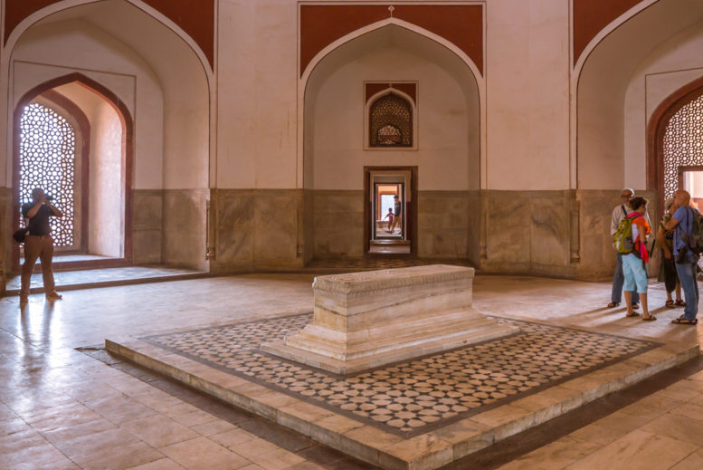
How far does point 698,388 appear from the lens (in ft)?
11.2

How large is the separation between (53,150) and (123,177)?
128 cm

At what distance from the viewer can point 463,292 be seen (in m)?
4.52

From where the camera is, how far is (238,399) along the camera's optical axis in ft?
10.5

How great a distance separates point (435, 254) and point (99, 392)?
735cm

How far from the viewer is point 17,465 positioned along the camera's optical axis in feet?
7.95

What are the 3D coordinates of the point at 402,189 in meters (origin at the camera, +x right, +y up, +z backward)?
(1.37, 1.22, -16.92)

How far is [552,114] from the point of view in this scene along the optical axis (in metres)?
8.22

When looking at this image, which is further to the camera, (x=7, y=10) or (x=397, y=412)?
(x=7, y=10)

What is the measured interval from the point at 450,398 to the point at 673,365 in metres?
1.74

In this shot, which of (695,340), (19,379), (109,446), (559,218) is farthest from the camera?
(559,218)

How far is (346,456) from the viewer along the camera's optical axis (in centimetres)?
256

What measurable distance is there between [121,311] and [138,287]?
1.71 m

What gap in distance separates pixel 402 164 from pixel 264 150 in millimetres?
2450

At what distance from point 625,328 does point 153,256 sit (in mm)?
6907

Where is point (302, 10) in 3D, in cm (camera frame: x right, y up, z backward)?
(-67, 311, -881)

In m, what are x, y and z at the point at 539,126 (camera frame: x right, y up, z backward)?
(2.51, 1.45, -8.34)

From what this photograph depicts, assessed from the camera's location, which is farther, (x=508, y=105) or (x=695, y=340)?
(x=508, y=105)

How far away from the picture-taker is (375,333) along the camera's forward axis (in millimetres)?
3886

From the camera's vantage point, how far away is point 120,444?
2656 millimetres

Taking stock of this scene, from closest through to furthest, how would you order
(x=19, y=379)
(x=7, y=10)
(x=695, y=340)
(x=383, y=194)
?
(x=19, y=379) < (x=695, y=340) < (x=7, y=10) < (x=383, y=194)

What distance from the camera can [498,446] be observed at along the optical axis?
105 inches

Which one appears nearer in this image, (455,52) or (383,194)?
(455,52)
